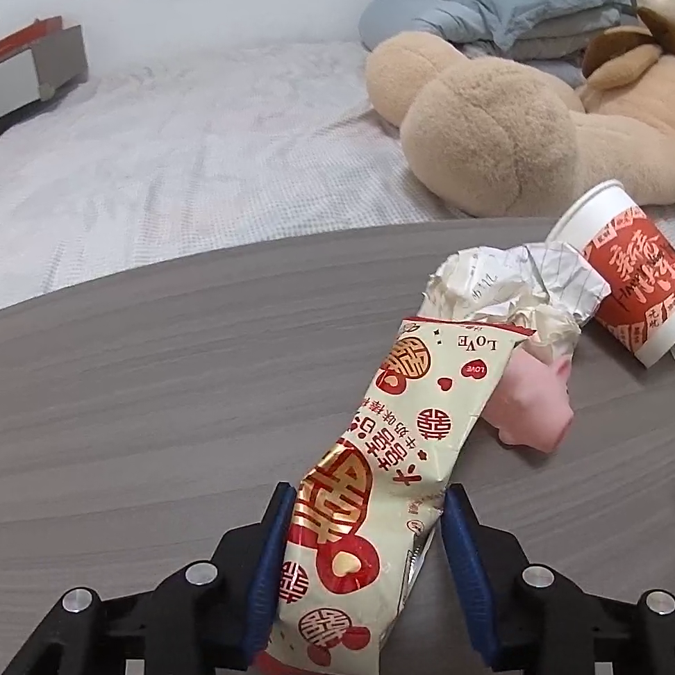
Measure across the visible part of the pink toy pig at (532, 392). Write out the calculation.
Physical size ≈ 3.2 cm
Endpoints: (520, 444), (540, 360)
Size in pixels = √((540 - 520)² + (444 - 360)²) = 86 px
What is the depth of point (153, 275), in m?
0.215
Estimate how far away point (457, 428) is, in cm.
11.4
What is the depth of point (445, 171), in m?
0.368
